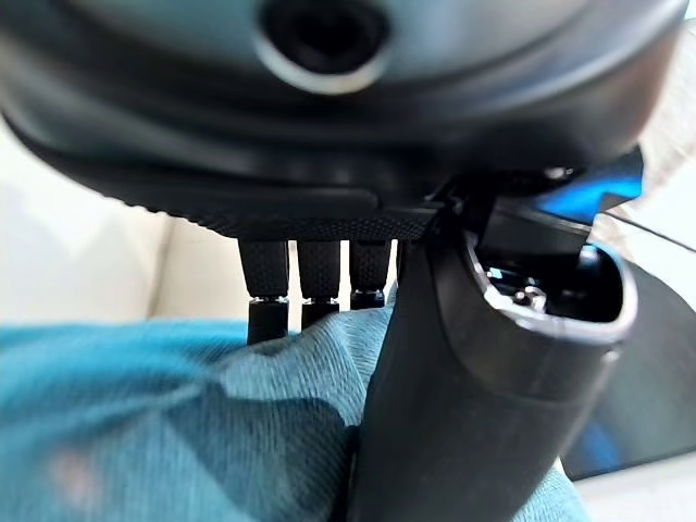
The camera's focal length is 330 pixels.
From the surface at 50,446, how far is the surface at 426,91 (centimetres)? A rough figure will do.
13

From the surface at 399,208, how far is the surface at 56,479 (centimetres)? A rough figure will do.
12

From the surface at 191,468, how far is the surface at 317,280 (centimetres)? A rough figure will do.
7

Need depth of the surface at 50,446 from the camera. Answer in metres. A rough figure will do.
0.09

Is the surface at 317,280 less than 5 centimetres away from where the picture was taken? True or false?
False

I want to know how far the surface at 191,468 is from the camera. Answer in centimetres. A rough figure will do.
9

